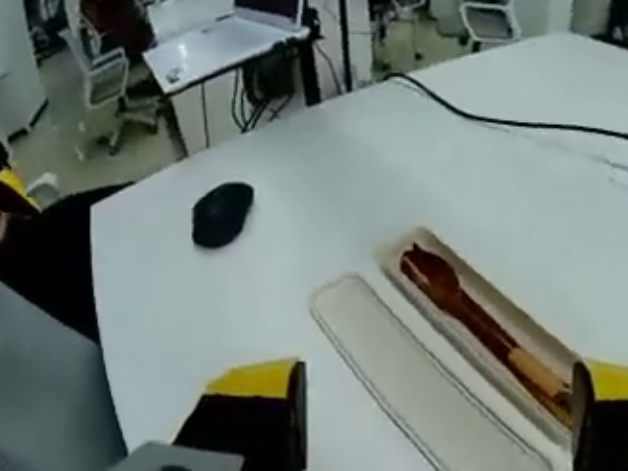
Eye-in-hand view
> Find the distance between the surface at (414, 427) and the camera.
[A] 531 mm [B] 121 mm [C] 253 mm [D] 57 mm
[C]
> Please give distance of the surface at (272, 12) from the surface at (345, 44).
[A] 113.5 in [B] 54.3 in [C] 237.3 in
[B]
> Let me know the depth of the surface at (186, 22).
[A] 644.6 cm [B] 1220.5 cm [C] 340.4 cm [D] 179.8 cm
[D]
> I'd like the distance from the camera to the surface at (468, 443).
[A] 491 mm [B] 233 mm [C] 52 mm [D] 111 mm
[B]
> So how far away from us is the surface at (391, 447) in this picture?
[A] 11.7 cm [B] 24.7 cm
[B]
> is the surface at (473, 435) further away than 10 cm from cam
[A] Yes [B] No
[A]
